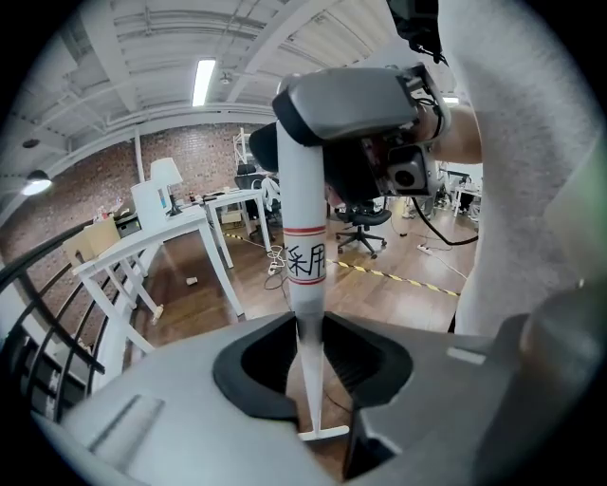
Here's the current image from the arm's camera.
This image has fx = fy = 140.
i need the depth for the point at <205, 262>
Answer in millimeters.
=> About 1632 millimeters
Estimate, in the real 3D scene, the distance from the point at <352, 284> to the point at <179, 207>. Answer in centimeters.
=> About 174.2 centimeters
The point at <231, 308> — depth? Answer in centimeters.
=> About 98.9 centimeters
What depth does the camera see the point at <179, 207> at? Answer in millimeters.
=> About 1080 millimeters
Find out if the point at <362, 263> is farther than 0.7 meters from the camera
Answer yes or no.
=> Yes
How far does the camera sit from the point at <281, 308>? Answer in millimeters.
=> About 994 millimeters
